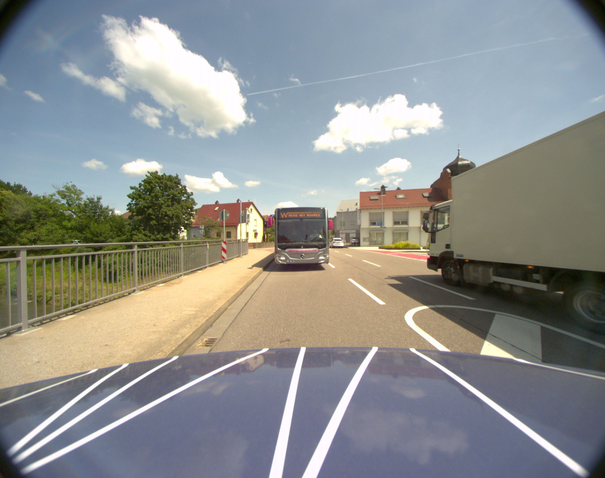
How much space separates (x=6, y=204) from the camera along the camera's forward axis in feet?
131

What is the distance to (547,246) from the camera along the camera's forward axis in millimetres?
3494

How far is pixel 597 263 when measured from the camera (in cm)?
290

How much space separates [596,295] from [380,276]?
5.66m

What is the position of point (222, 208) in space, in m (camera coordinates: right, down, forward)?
(-16.75, -6.73, 43.97)

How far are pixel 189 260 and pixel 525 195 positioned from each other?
9.70 m

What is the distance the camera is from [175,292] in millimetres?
6207

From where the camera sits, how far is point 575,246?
3127mm

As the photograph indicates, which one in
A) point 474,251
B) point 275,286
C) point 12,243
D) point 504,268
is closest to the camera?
point 504,268

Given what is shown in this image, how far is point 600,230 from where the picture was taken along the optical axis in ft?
9.41

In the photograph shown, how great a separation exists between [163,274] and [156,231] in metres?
32.4

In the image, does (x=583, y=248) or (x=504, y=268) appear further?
(x=504, y=268)

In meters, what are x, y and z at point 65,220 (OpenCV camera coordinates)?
(-38.03, -3.32, 33.88)

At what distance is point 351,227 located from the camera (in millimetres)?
56054

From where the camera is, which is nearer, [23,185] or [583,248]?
[583,248]

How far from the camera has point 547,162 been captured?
11.4 feet

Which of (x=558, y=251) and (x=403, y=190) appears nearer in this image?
(x=558, y=251)

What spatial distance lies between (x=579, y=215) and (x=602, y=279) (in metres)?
0.91

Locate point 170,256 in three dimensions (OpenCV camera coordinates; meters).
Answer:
(-4.41, 0.49, 7.01)

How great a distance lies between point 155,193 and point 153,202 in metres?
1.24

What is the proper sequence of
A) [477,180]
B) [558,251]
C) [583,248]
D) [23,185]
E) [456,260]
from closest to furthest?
1. [583,248]
2. [558,251]
3. [477,180]
4. [456,260]
5. [23,185]

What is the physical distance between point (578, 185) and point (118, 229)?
43288 millimetres

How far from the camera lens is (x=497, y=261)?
14.4ft
